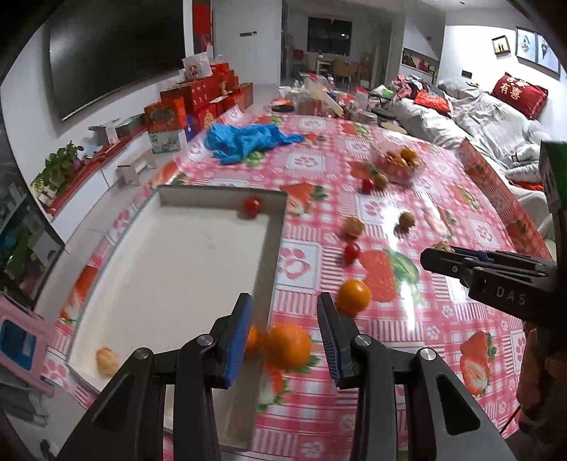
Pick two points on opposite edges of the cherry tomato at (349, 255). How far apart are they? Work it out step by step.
Real span ≈ 2.6 cm
Edge pixels: (346, 263), (356, 243)
Span in pixels = sqrt((356 - 346)^2 + (263 - 243)^2) = 22 px
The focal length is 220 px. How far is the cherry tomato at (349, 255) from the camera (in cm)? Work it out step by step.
Distance = focal length * real span / span in pixels = 220 * 2.6 / 22 = 26.0 cm
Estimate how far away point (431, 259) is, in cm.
14.9
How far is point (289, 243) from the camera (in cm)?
27.5
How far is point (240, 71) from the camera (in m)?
3.276
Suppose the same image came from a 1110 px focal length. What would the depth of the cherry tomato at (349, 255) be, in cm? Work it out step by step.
Distance = focal length * real span / span in pixels = 1110 * 2.6 / 22 = 131.2 cm
